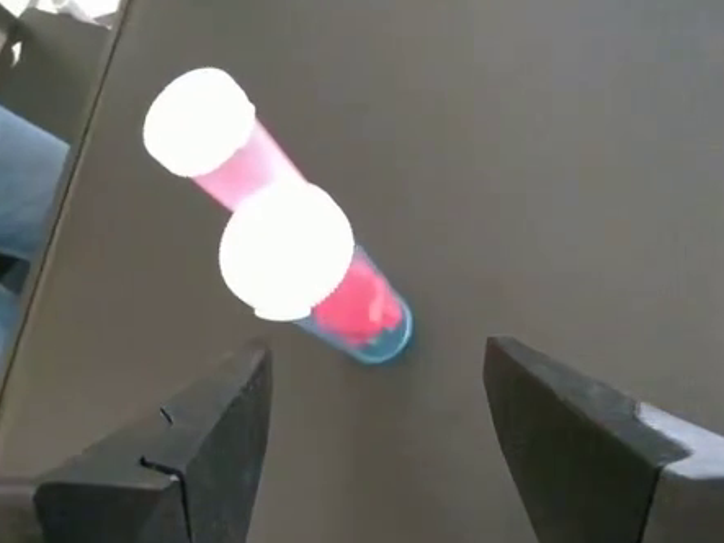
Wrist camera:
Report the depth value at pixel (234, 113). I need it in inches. 4.8
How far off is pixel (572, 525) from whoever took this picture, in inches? 3.0
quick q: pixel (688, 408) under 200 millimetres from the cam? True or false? true
